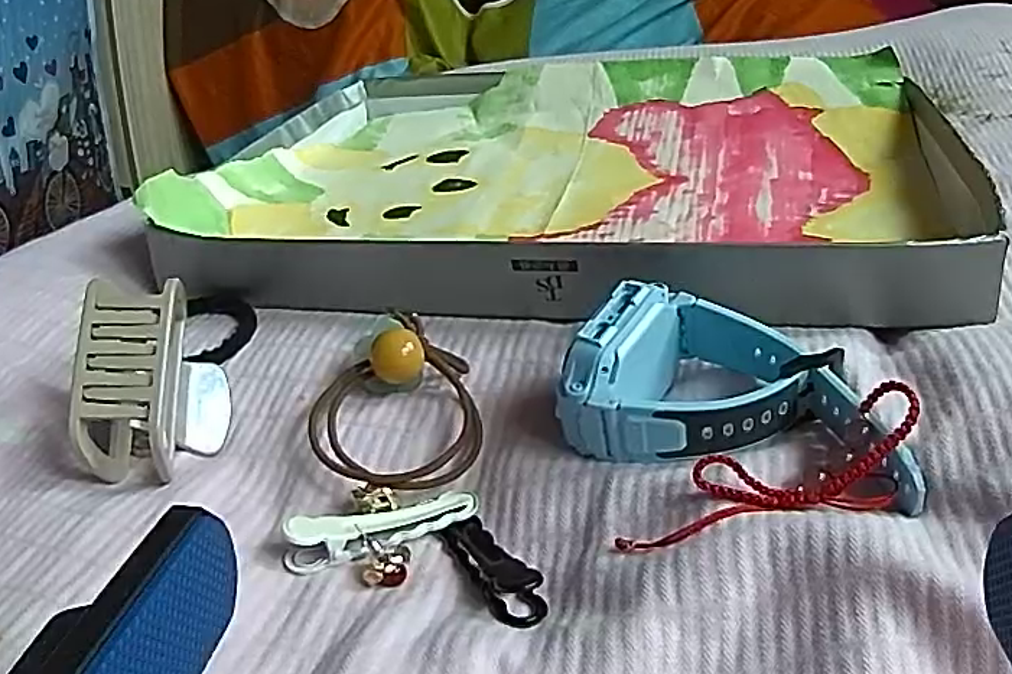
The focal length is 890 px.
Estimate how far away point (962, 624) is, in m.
0.17
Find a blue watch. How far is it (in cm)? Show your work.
Pixel: (614, 412)
Endpoints: (562, 370), (840, 370)
Span in the image = 840 - 562 = 278 px
True span ~ 7.8 cm
Distance from the camera = focal length * true span / span in the image = 890 * 7.8 / 278 = 25.0 cm
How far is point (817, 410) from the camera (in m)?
0.25
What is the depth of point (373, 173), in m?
0.48
